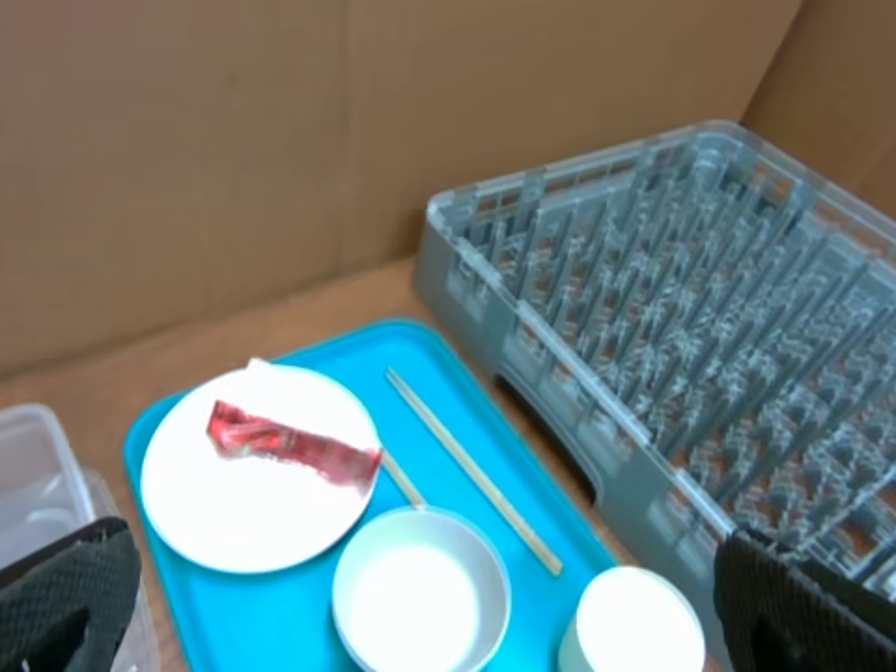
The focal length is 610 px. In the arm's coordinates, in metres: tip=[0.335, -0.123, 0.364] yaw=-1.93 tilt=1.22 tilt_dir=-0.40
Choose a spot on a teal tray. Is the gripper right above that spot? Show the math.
Teal tray: pixel (251, 618)
Spot straight below the gripper: below the image
Gap right in the image ≈ -0.082 m
Gap up in the image ≈ 0.110 m
Image right, in the arm's axes = (cos(yaw), sin(yaw)) = (cos(-1.93), sin(-1.93)) = (-0.352, -0.936)
Image up, in the arm's axes = (-sin(yaw), cos(yaw)) = (0.936, -0.352)
Move = gap right × image right + gap up × image up = -0.082 × (-0.352, -0.936) + 0.110 × (0.936, -0.352) = (0.132, 0.038) m
Goal = tip + move = (0.335, -0.123) + (0.132, 0.038) = (0.467, -0.085) m
Distance to move = √(0.132² + 0.038²) = 0.137 m
Lined up (within 0.02 m)? 0.137 ≥ 0.02, so no
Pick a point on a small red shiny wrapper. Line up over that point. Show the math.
Small red shiny wrapper: pixel (247, 435)
Spot straight below the gripper: below the image
Gap right in the image ≈ -0.102 m
Gap up in the image ≈ 0.224 m
Image right, in the arm's axes = (cos(yaw), sin(yaw)) = (cos(-1.93), sin(-1.93)) = (-0.352, -0.936)
Image up, in the arm's axes = (-sin(yaw), cos(yaw)) = (0.936, -0.352)
Move = gap right × image right + gap up × image up = -0.102 × (-0.352, -0.936) + 0.224 × (0.936, -0.352) = (0.246, 0.017) m
Goal = tip + move = (0.335, -0.123) + (0.246, 0.017) = (0.581, -0.106) m
Distance to move = √(0.246² + 0.017²) = 0.247 m
Lined up before moving (within 0.02 m)? 0.247 ≥ 0.02, so no
